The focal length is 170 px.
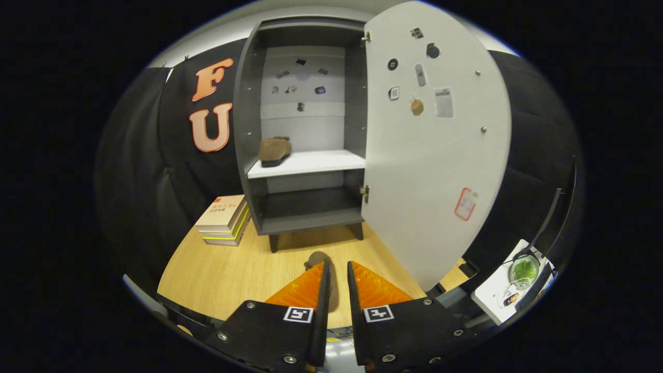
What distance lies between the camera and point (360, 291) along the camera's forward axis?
0.303ft

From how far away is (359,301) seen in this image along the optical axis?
0.255 ft

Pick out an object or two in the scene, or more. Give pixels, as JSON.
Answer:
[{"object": "wooden floor", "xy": [233, 269]}, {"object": "door", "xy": [430, 155]}, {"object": "cabinet", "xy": [248, 129]}]

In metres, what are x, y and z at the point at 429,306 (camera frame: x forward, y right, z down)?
(0.057, 0.047, 0.065)

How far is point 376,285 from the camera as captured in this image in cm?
10.0

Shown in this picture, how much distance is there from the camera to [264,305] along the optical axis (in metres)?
0.063

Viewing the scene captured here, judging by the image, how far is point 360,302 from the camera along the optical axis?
78mm

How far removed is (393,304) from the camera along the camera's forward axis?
0.213 ft

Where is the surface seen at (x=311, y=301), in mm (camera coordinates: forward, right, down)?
(80, -15, 74)

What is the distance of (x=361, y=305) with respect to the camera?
7.4cm

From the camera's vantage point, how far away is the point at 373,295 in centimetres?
8.5
